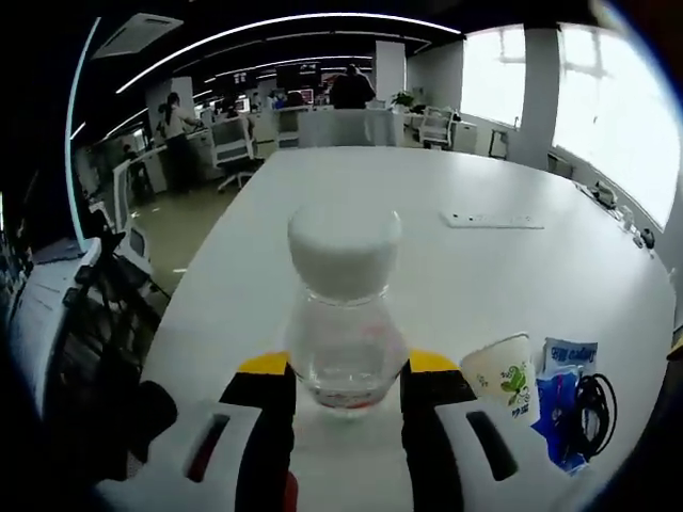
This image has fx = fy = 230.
From the white power strip at (493,219) to the point at (219,102) it is 12.0 feet.
From the paper cup at (501,373) to the table at (320,192) it is 1.5 feet.
The estimated distance from the point at (423,124) to the point at (231,177) is 8.6 feet.
The range from the camera to the point at (423,124) is 8.6 feet.
Of the paper cup at (501,373) and the table at (320,192), the one farther from the camera is the table.
The distance of the point at (236,255) from the point at (288,218) is about 0.4 feet.
The distance separating the point at (374,76) and the point at (212,211) is roughly 16.0 feet.
The range from the camera to the point at (288,218) is 1.3 feet.
